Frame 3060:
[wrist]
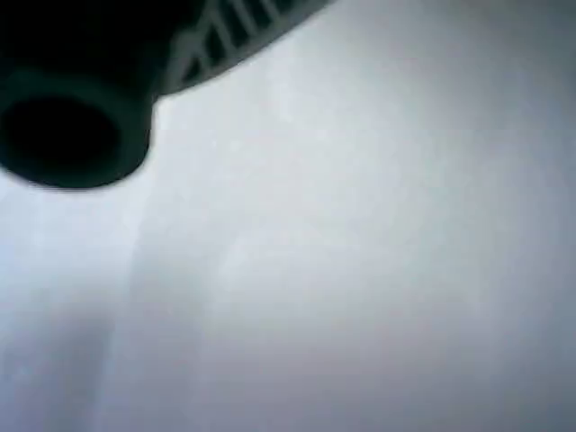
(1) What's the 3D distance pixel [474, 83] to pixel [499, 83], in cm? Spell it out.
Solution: One centimetre
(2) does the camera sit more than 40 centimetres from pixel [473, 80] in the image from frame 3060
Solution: Nope
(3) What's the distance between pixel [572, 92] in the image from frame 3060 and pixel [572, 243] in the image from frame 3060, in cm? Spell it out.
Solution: Seven centimetres
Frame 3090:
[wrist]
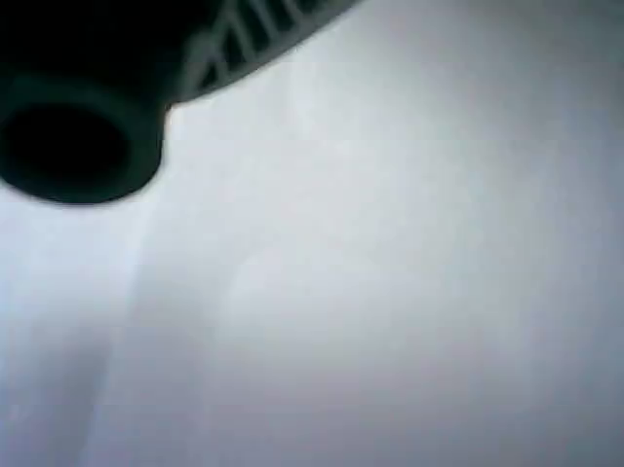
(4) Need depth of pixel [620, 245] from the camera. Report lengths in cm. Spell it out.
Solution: Twenty centimetres
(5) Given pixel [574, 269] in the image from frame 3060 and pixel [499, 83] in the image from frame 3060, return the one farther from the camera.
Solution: Pixel [574, 269] in the image from frame 3060
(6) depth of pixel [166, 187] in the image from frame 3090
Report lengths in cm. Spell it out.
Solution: Eighteen centimetres
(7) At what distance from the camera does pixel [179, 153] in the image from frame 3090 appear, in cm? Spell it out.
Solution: Eighteen centimetres
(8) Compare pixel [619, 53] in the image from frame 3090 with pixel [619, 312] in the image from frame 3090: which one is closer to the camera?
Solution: Pixel [619, 53] in the image from frame 3090
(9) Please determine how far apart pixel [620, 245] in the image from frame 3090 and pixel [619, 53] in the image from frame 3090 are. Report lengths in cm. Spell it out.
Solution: Eight centimetres
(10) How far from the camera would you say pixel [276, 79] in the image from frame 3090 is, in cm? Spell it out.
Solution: Seventeen centimetres
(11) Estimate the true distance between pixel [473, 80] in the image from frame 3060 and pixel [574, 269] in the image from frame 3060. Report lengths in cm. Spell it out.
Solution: Eleven centimetres
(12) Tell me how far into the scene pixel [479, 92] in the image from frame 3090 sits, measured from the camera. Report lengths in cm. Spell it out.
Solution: Seventeen centimetres
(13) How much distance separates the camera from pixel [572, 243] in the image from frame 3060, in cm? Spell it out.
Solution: Twenty centimetres
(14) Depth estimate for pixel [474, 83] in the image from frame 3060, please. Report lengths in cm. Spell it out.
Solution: Seventeen centimetres
